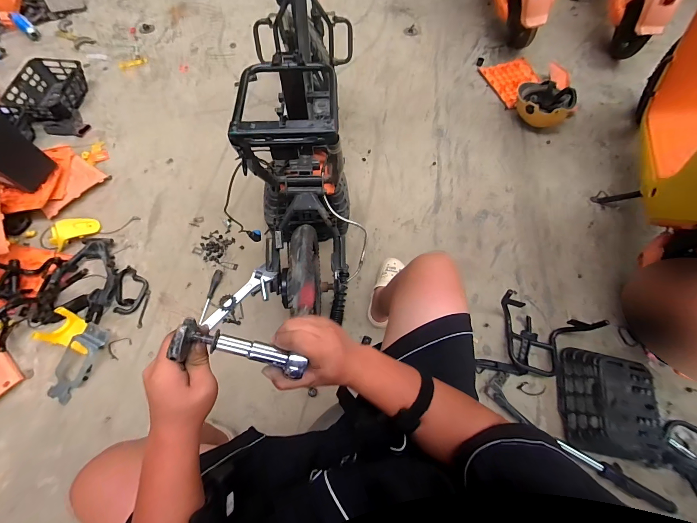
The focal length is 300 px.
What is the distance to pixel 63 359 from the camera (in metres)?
1.00

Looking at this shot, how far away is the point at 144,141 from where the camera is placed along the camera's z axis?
1.44m

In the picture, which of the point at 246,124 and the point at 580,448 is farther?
the point at 580,448

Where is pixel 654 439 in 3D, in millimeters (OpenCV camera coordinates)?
(949, 551, 942)

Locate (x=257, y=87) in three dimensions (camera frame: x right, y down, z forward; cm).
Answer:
(-44.2, -84.3, 147.6)

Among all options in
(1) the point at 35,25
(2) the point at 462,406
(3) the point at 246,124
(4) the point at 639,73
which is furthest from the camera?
(1) the point at 35,25

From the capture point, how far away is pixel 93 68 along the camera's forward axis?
158.0 centimetres

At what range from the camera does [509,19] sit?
5.228 feet

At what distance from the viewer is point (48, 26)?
5.594 feet

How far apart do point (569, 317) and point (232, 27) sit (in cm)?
224.1

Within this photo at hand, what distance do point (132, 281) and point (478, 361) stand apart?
1.28m

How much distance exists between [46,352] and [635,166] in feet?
8.04

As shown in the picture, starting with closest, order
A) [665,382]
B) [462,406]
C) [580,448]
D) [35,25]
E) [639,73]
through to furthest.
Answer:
1. [462,406]
2. [580,448]
3. [665,382]
4. [639,73]
5. [35,25]

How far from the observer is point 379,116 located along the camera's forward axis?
1543mm

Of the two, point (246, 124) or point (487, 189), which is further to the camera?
point (487, 189)

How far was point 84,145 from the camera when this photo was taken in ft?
4.53

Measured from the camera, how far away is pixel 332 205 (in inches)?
42.67

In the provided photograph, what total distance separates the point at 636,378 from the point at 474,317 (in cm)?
50.7

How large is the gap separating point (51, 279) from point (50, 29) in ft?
5.27

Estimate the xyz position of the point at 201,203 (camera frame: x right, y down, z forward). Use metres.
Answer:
(-0.629, -0.248, 1.299)

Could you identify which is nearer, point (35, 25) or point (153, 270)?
point (153, 270)

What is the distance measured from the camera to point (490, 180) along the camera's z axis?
1.38 meters

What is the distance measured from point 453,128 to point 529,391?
1.20 meters
